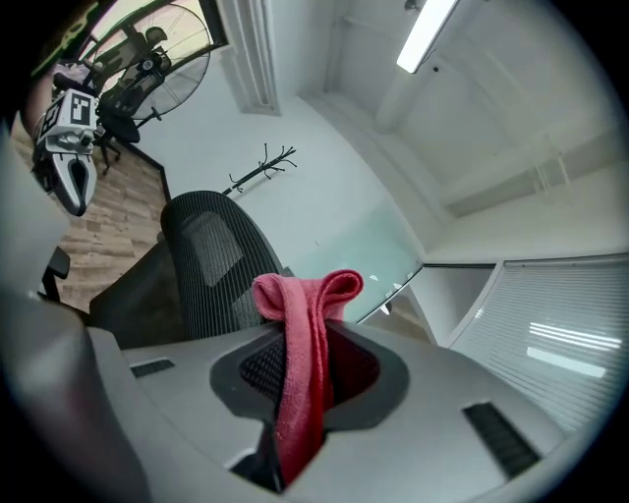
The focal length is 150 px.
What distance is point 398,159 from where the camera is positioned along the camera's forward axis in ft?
6.071

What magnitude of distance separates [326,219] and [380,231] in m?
0.616

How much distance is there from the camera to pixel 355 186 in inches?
63.70

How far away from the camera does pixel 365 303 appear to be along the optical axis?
4.800 ft

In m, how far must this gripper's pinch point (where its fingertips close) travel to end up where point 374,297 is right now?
1.581

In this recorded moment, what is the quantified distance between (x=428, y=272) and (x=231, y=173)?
103.65 inches

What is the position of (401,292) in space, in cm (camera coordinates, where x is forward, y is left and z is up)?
(151.4, -97.6, -49.6)

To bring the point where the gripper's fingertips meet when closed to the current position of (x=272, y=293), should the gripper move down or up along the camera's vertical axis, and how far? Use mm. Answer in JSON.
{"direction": "up", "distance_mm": 22}

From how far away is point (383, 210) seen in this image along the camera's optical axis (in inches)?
63.04

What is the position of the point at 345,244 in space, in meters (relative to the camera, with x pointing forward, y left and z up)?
(1.528, -0.316, 0.046)

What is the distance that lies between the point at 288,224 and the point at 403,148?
2.130 meters

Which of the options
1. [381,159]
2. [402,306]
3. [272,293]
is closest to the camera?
[272,293]

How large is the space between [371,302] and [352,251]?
57.4cm

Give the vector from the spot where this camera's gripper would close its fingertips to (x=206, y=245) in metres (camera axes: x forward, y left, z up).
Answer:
(0.070, 0.140, 0.058)

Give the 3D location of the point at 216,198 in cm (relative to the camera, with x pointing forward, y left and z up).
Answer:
(18.8, 14.3, 7.2)

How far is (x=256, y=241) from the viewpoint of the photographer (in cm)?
17.1

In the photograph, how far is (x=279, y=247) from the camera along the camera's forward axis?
1499mm

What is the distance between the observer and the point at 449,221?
5.903 feet

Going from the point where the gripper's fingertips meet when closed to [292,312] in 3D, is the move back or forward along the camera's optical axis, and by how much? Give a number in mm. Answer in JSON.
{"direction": "back", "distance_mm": 20}

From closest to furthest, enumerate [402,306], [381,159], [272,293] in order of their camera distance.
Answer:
[272,293] → [402,306] → [381,159]

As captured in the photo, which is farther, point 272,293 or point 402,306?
point 402,306

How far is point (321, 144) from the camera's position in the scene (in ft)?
5.449

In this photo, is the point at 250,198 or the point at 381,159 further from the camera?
the point at 381,159

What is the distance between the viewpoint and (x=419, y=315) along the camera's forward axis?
152.3cm

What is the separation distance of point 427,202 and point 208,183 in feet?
9.740

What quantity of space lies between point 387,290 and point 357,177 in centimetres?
133.8
